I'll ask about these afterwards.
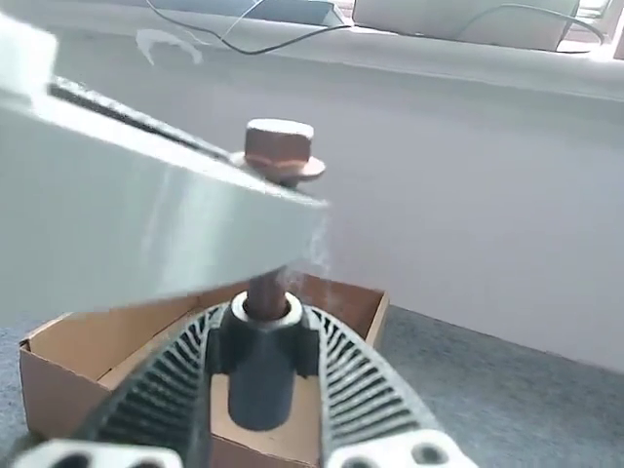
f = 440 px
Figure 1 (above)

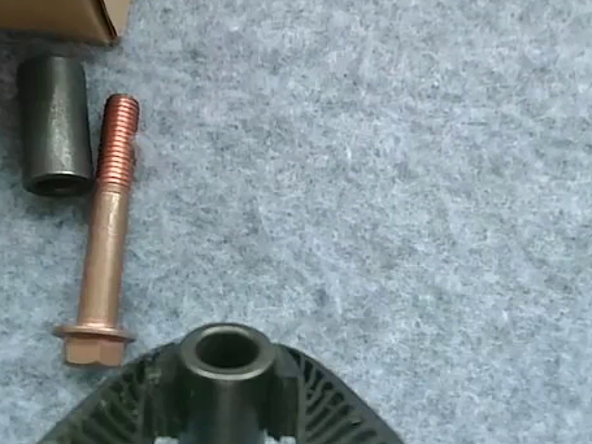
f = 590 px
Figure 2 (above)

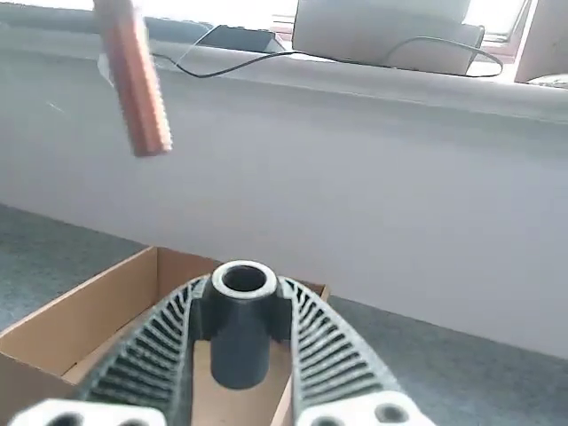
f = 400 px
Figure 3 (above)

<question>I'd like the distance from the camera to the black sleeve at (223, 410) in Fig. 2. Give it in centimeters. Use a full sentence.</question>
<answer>Seen from the camera, the black sleeve at (223, 410) in Fig. 2 lies at a depth of 11 centimeters.</answer>
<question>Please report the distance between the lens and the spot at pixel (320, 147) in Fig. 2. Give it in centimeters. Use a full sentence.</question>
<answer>The camera depth at the spot at pixel (320, 147) in Fig. 2 is 17 centimeters.</answer>
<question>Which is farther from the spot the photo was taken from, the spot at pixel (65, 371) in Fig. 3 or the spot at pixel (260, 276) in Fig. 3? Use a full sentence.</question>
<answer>When the spot at pixel (65, 371) in Fig. 3 and the spot at pixel (260, 276) in Fig. 3 are compared by camera distance, the farther is the spot at pixel (65, 371) in Fig. 3.</answer>
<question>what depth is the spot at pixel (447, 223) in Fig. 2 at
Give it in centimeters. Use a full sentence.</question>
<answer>Along the camera's viewing axis, the spot at pixel (447, 223) in Fig. 2 is 17 centimeters out.</answer>
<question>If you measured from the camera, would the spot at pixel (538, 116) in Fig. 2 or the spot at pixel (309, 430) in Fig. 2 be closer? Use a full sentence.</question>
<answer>Looking at the spot at pixel (538, 116) in Fig. 2 and the spot at pixel (309, 430) in Fig. 2, the camera sits closer to the spot at pixel (309, 430) in Fig. 2.</answer>
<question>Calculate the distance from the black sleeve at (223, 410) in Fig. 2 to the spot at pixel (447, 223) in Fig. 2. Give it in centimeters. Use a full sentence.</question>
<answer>The black sleeve at (223, 410) in Fig. 2 and the spot at pixel (447, 223) in Fig. 2 are 9 centimeters apart.</answer>
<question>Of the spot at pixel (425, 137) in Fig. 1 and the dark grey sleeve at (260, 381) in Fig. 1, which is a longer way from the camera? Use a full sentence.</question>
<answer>Of the pair the spot at pixel (425, 137) in Fig. 1 and the dark grey sleeve at (260, 381) in Fig. 1, the one farther out is the spot at pixel (425, 137) in Fig. 1.</answer>
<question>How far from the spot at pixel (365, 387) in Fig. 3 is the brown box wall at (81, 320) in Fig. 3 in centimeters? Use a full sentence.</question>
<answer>Taking depth into account, the brown box wall at (81, 320) in Fig. 3 and the spot at pixel (365, 387) in Fig. 3 are 31 centimeters apart.</answer>
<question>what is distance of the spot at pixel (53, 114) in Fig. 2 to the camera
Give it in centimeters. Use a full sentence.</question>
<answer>The estimated depth of the spot at pixel (53, 114) in Fig. 2 from the camera is 15 centimeters.</answer>
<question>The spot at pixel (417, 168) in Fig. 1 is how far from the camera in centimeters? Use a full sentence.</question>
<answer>The distance between the camera and the spot at pixel (417, 168) in Fig. 1 comes out to 43 centimeters.</answer>
